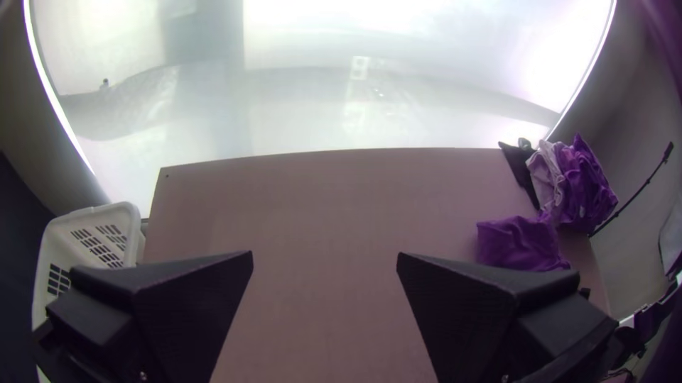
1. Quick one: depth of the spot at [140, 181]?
582 mm
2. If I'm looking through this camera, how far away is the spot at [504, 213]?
462 mm
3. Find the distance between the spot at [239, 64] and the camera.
421 mm
